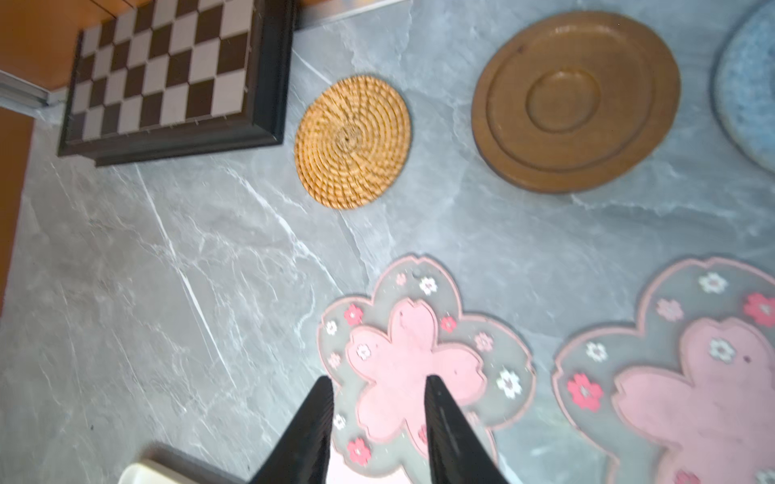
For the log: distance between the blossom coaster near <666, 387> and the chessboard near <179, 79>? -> 0.431 m
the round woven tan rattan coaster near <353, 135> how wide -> 0.106 m
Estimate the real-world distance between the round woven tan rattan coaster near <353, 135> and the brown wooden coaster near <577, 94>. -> 0.156 m
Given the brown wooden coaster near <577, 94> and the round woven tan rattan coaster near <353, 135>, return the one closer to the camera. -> the brown wooden coaster
